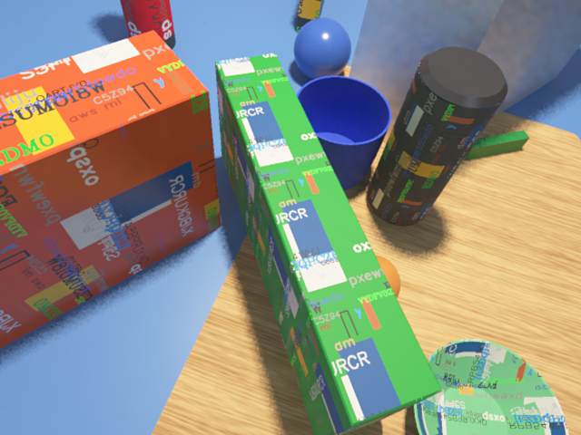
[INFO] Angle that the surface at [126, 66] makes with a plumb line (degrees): 90°
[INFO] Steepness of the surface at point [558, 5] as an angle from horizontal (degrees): 90°
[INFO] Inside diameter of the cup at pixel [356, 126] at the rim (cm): 7 cm
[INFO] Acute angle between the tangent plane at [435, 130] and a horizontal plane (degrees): 90°
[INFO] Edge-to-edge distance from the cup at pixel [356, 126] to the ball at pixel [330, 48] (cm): 5 cm
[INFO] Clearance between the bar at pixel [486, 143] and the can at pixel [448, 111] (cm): 6 cm
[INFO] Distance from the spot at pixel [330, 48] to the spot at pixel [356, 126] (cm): 8 cm
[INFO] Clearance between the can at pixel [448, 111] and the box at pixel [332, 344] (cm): 6 cm
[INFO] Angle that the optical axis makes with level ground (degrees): 57°
